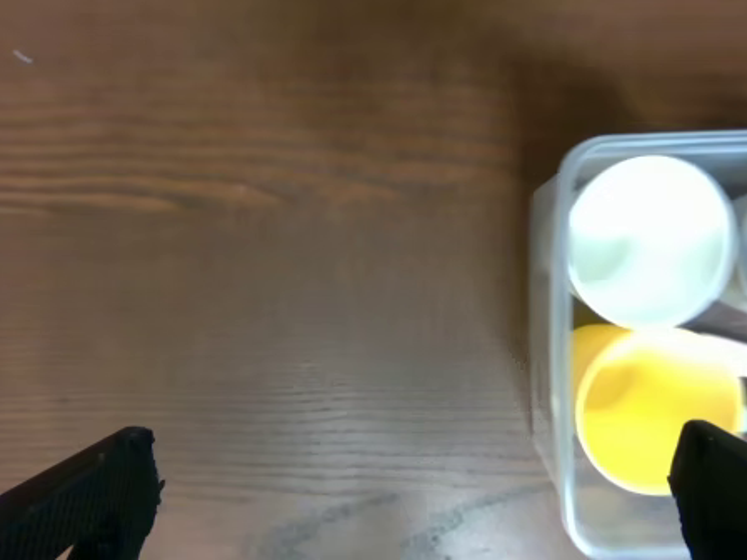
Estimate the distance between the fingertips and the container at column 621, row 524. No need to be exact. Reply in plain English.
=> That's about 21 cm.
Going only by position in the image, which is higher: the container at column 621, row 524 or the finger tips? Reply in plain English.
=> The finger tips are higher in the image.
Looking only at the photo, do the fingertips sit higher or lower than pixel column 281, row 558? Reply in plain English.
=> In the photo, the fingertips appear higher than pixel column 281, row 558.
